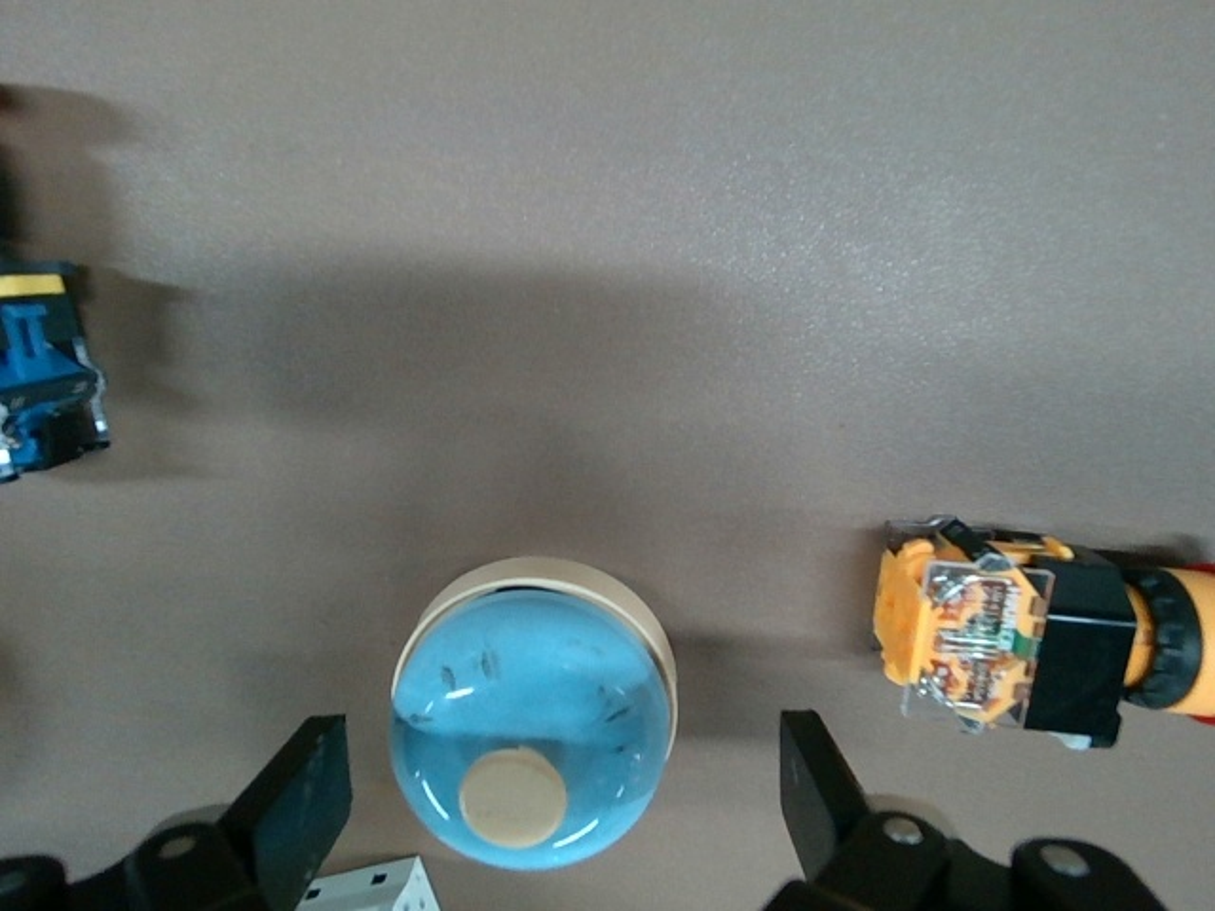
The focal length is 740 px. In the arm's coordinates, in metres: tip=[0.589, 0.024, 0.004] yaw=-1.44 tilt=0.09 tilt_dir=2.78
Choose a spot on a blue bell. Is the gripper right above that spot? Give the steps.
Blue bell: at (534, 710)
Where the gripper would land: (563, 725)
Error right in the image ≈ -0.003 m
Error up in the image ≈ 0.018 m
Image right, in the arm's axes = (cos(yaw), sin(yaw)) = (cos(-1.44), sin(-1.44)) = (0.130, -0.991)
Image up, in the arm's axes = (-sin(yaw), cos(yaw)) = (0.991, 0.130)
Move = error right * image right + error up * image up = -0.003 * (0.130, -0.991) + 0.018 * (0.991, 0.130) = (0.017, 0.005) m
Goal = tip + move = (0.589, 0.024) + (0.017, 0.005) = (0.606, 0.029) m
Distance to move = sqrt(0.017^2 + 0.005^2) = 0.018 m
Lined up (within 0.02 m)? 0.018 < 0.02, so yes
